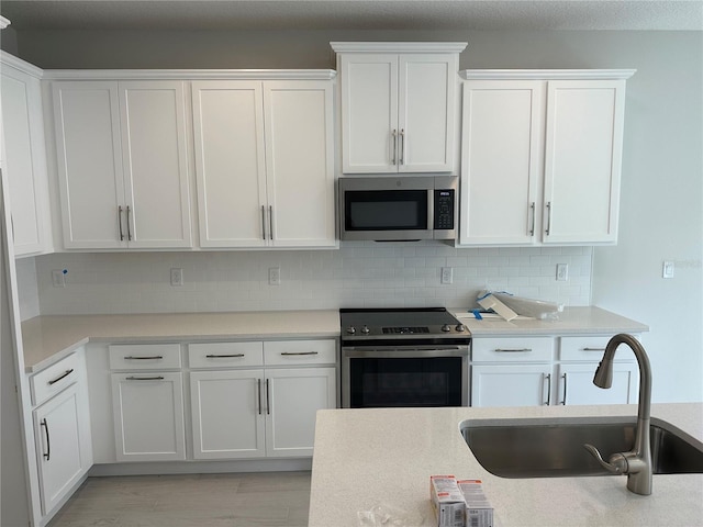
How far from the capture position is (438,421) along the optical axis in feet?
5.13

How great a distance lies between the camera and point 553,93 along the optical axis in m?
2.85

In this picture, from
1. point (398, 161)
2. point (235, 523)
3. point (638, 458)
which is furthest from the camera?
point (398, 161)

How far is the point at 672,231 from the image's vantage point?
3.28 metres

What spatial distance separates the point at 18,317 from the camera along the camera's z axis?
6.72ft

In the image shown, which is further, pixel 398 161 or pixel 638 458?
pixel 398 161

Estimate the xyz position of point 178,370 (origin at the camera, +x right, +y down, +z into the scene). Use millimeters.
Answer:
(-997, 617, 2738)

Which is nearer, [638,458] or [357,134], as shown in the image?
[638,458]

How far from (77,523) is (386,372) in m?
1.79

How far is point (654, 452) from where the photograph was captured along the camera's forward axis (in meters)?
1.53

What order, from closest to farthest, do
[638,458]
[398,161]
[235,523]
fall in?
[638,458]
[235,523]
[398,161]

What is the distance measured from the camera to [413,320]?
298 centimetres

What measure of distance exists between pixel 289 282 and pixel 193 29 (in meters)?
1.75

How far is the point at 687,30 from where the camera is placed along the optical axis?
10.3ft

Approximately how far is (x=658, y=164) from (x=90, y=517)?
13.3ft

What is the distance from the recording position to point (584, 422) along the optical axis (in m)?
1.57

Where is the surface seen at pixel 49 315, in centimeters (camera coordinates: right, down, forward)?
(-204, 35, 321)

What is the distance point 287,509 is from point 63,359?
141 centimetres

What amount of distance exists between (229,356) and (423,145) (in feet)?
5.56

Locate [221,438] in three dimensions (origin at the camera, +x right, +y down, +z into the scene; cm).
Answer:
(-77, 103, 279)

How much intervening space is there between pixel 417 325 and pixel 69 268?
92.5 inches

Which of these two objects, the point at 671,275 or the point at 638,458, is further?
the point at 671,275

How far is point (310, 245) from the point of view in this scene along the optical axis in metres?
2.94
